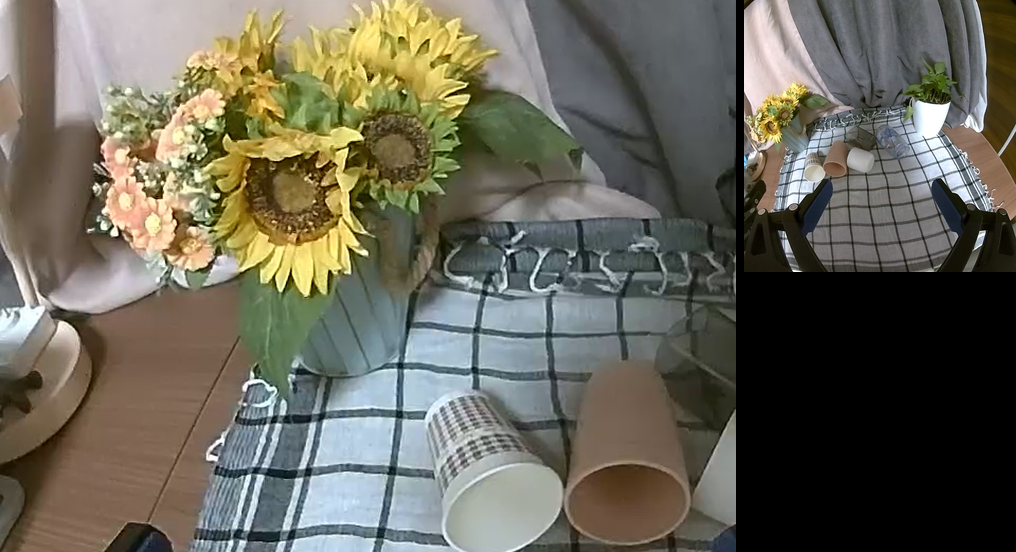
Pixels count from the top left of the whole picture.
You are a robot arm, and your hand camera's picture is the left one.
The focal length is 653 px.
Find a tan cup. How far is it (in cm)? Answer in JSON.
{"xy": [627, 453], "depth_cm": 34.6}
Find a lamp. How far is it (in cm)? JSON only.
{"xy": [26, 355], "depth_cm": 51.3}
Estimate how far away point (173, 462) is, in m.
0.47
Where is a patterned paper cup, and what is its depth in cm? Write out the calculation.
Location: (485, 478)
Edge pixels: (436, 481), (545, 464)
Size in the image = sqrt((545 - 436)^2 + (481 - 464)^2) = 110 px
Actual size ≈ 6.4 cm
Depth = focal length * actual size / size in the image = 653 * 6.4 / 110 = 38.0 cm
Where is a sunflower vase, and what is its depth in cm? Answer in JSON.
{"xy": [342, 217], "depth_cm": 33.8}
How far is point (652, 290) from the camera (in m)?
0.57
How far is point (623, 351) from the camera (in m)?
0.52
